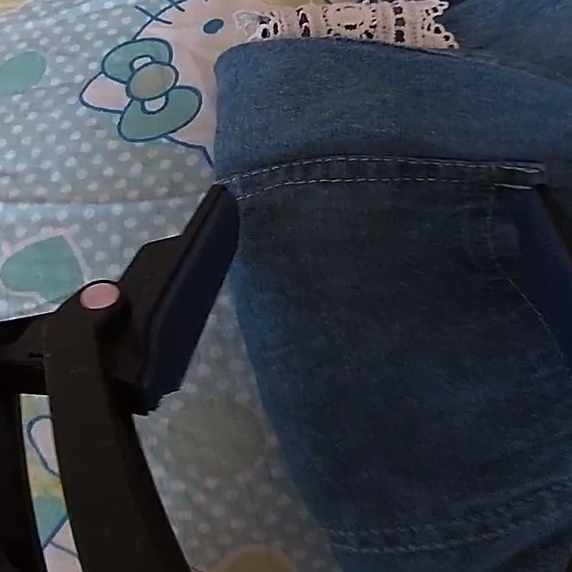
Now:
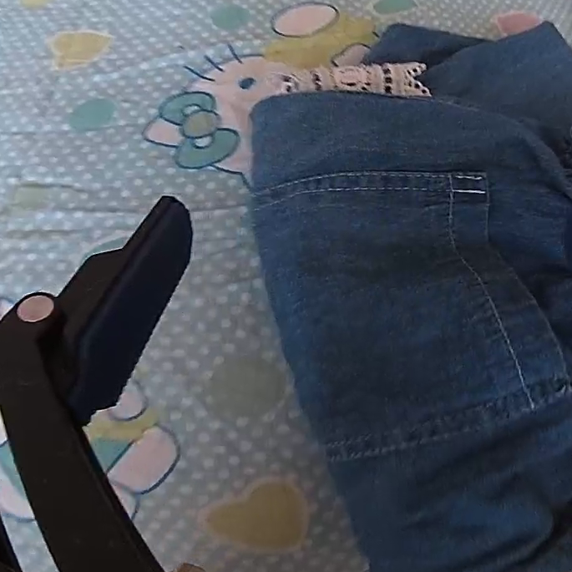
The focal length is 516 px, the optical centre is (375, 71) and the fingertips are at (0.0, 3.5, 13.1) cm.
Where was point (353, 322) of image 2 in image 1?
[363, 375]
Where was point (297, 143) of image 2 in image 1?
[278, 113]
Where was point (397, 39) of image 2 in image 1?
out of view
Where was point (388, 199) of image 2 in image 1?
[406, 194]
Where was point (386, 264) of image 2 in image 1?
[407, 290]
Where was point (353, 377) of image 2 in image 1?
[365, 447]
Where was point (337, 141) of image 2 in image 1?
[334, 114]
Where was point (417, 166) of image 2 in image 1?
[447, 152]
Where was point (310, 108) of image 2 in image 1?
[295, 62]
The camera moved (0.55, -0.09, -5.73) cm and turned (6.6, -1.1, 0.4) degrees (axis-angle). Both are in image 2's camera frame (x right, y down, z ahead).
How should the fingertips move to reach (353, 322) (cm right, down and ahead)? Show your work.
In image 1: (363, 375)
Lens distortion: noticeable, but triangulation still works here
Without the rotation = (363, 375) rotated by (-6.6, 1.1, -0.4) degrees = (375, 461)
Parallax in y = 461 - 322 = 139 px
Pixels from centre = 461 - 71 = 390 px
Depth = (focal length * move down - pixels from centre * move ahead) / parallax = (516 * (-0.09) - 390 * (-5.73)) / 139 = (-46.44 - (-2234.7)) / 139 = 2188.26 / 139 = 15.7 cm
Right of the camera ~ -0.7 cm
Down from the camera ~ 8.4 cm
Offset = (right, down, depth) - fingertips = (-0.7, 8.4, 15.7) - (0.0, 3.5, 13.1) = (-0.7, 4.9, 2.6) cm
Between the fingers? no
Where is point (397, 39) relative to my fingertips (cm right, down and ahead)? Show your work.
In image 1: out of view, so can't triangulate
Estimated depth ~ 25.9 cm
Right of the camera = (x - centre x) * depth / focal length = (397 - 375) * 25.9 / 516 = 1.1 cm
Down from the camera = (y - centre y) * depth / focal length = (39 - 71) * 25.9 / 516 = -1.6 cm
Offset = (right, down, depth) - fingertips = (1.1, -1.6, 25.9) - (0.0, 3.5, 13.1) = (1.1, -5.1, 12.8) cm
Between the fingers? no
